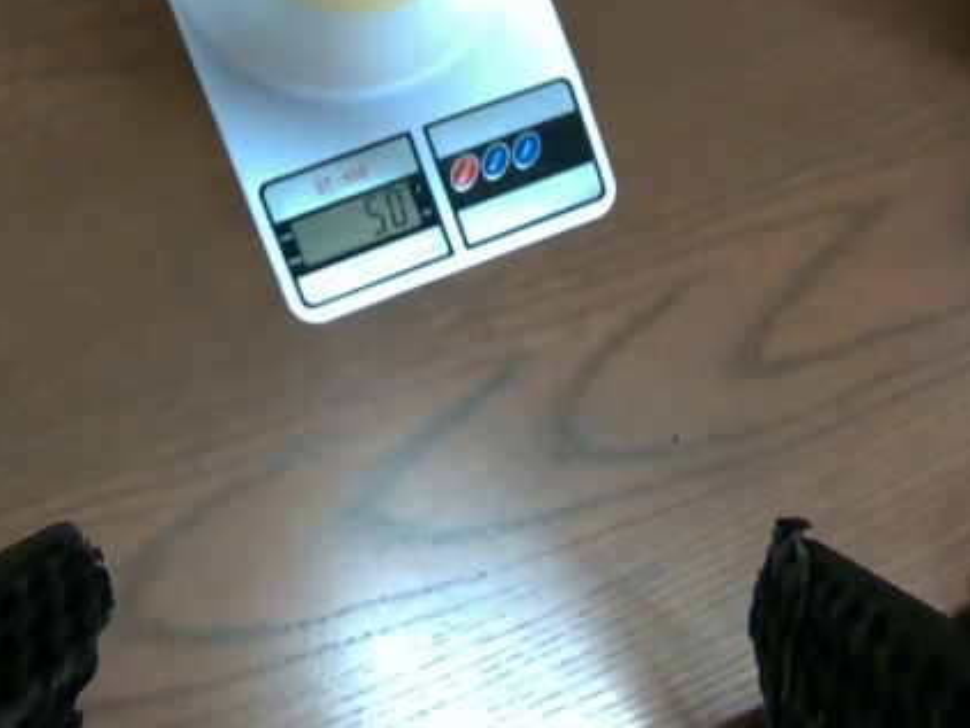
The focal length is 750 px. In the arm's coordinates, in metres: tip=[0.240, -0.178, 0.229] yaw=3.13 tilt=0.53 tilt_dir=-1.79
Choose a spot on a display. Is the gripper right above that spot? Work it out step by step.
Display: pixel (366, 212)
Where the gripper would land: (370, 424)
Offset right in the image ≈ -0.004 m
Offset up in the image ≈ 0.090 m
Image right, in the arm's axes = (cos(yaw), sin(yaw)) = (cos(3.13), sin(3.13)) = (-1.000, 0.012)
Image up, in the arm's axes = (-sin(yaw), cos(yaw)) = (-0.012, -1.000)
Move = offset right · image right + offset up · image up = -0.004 · (-1.000, 0.012) + 0.090 · (-0.012, -1.000) = (0.003, -0.090) m
Goal = tip + move = (0.240, -0.178) + (0.003, -0.090) = (0.243, -0.268) m
Length of the move = √(0.003² + (-0.090)²) = 0.090 m
Lined up (within 0.02 m)? 0.090 ≥ 0.02, so no
